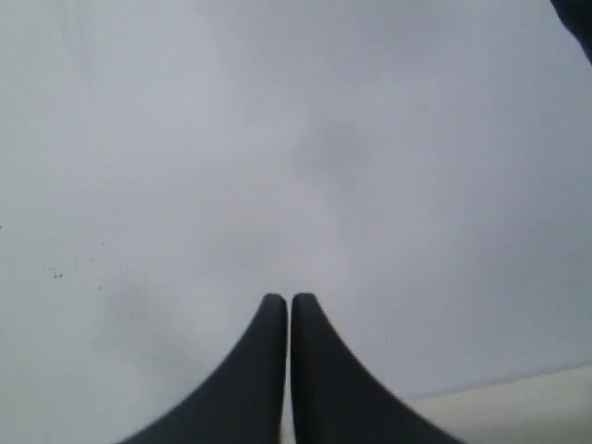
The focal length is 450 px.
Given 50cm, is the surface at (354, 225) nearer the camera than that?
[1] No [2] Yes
1
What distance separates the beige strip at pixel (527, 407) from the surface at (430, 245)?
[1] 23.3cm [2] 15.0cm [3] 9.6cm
1
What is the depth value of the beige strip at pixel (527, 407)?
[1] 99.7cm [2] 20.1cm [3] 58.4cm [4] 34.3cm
3
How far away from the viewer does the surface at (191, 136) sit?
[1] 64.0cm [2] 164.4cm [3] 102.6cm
1
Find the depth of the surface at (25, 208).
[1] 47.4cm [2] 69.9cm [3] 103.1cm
2
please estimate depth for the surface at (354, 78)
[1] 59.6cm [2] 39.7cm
1
